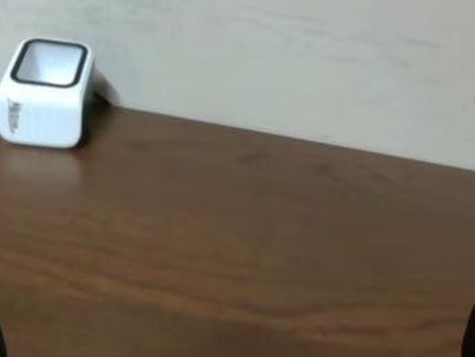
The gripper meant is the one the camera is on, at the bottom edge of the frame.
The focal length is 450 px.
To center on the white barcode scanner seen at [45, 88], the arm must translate left.
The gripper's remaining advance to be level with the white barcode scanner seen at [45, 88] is 385 millimeters.
